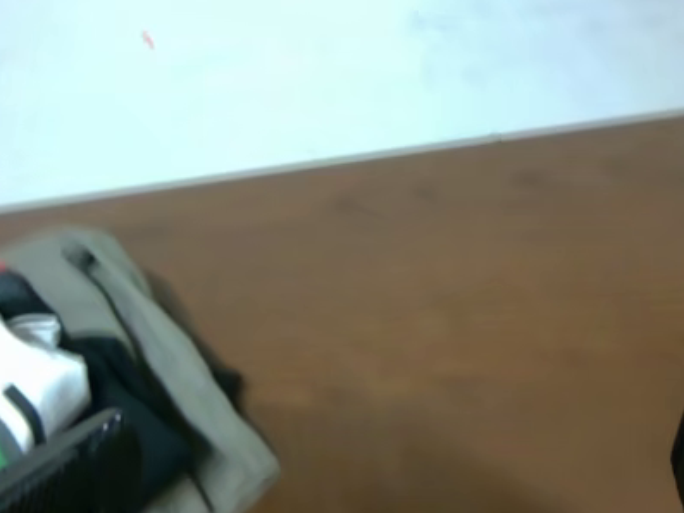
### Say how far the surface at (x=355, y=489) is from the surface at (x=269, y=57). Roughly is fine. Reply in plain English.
The actual distance between the surface at (x=355, y=489) and the surface at (x=269, y=57) is close to 0.44 m.

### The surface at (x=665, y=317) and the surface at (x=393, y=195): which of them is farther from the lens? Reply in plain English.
For the surface at (x=665, y=317) versus the surface at (x=393, y=195), the deeper object is the surface at (x=393, y=195).

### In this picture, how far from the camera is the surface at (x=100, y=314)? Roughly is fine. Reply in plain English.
The picture puts the surface at (x=100, y=314) at a depth of 0.37 m.

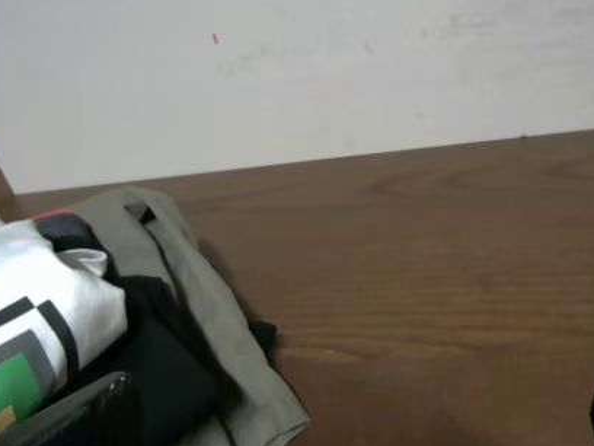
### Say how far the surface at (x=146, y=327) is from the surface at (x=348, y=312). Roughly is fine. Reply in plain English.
The actual distance between the surface at (x=146, y=327) and the surface at (x=348, y=312) is close to 0.16 m.

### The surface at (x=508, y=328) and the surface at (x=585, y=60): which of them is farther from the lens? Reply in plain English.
For the surface at (x=508, y=328) versus the surface at (x=585, y=60), the deeper object is the surface at (x=585, y=60).

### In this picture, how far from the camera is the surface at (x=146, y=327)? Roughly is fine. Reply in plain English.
The picture puts the surface at (x=146, y=327) at a depth of 0.25 m.

